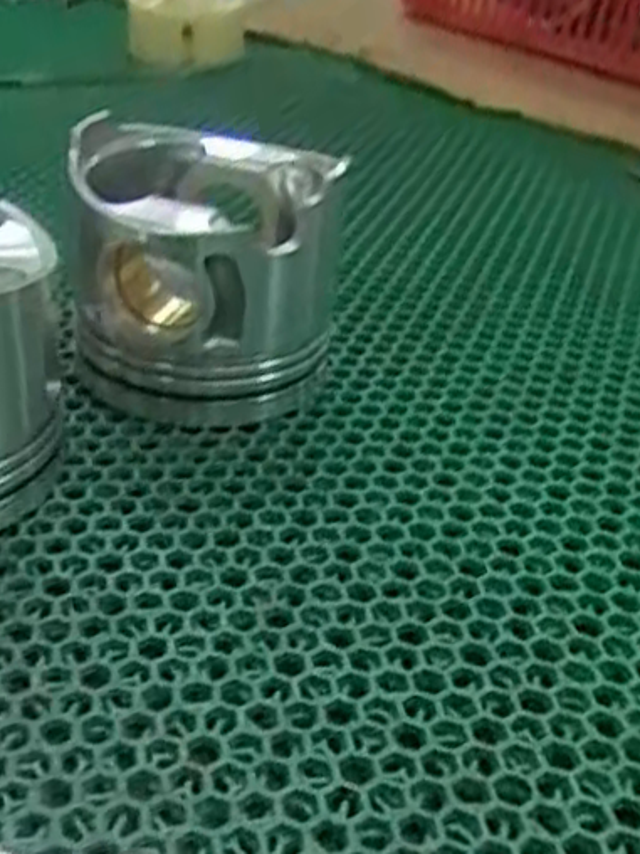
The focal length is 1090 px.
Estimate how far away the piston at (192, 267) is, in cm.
46.8
